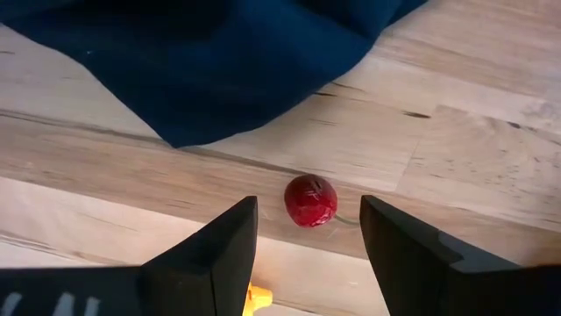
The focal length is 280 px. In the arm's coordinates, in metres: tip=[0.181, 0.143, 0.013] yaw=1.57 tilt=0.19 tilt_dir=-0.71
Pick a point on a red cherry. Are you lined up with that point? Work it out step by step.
Red cherry: at (310, 196)
Where the gripper would land: (314, 187)
Error right in the picture ≈ -0.002 m
Error up in the picture ≈ -0.003 m
Picture right, in the arm's axes = (cos(yaw), sin(yaw)) = (cos(1.57), sin(1.57)) = (0.001, 1.000)
Picture up, in the arm's axes = (-sin(yaw), cos(yaw)) = (-1.000, 0.001)
Move = error right * picture right + error up * picture up = -0.002 * (0.001, 1.000) + (-0.003) * (-1.000, 0.001) = (0.003, -0.002) m
Target = tip + move = (0.181, 0.143) + (0.003, -0.002) = (0.184, 0.141) m
Length of the move = sqrt(0.003^2 + (-0.002)^2) = 0.004 m
Lined up (within 0.02 m)? 0.004 < 0.02, so yes
